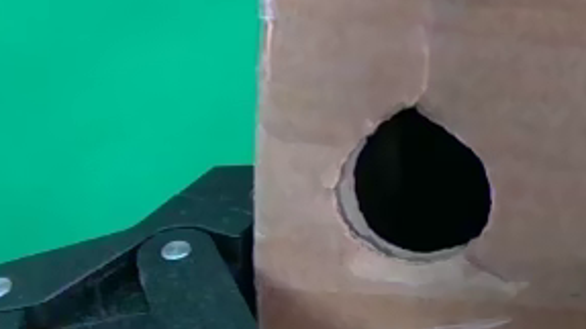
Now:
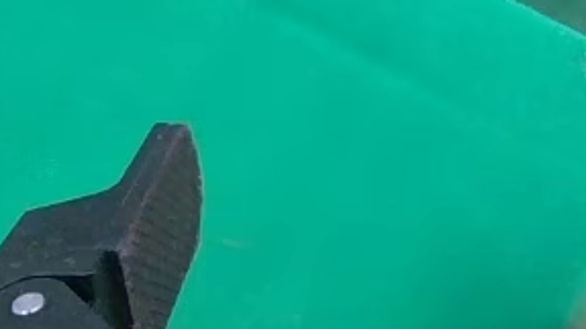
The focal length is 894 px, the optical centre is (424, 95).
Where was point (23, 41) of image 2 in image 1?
out of view
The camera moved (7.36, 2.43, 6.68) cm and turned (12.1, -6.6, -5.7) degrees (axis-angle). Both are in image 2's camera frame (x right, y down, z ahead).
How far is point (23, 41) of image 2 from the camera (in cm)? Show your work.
In image 1: out of view, so can't triangulate
Estimated depth ~ 49.8 cm
